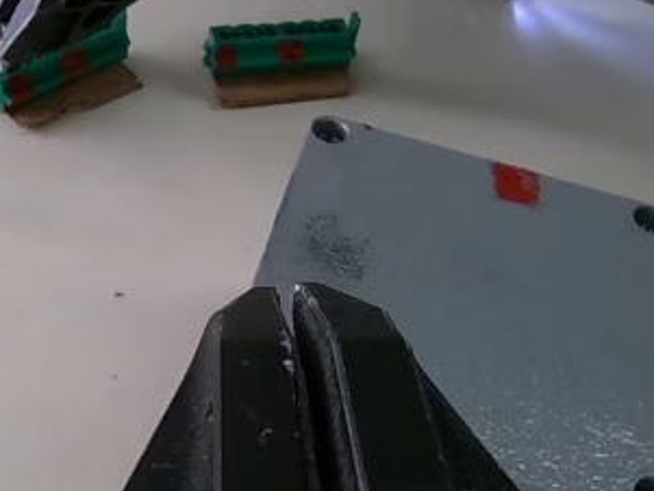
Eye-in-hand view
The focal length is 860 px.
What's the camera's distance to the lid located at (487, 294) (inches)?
6.6in.
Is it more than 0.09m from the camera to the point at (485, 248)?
Yep.
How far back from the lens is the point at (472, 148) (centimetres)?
27.2cm.
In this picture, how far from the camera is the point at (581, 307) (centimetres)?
16.9cm.
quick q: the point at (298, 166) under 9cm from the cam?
Nope.
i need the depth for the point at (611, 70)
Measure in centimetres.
31.0cm.
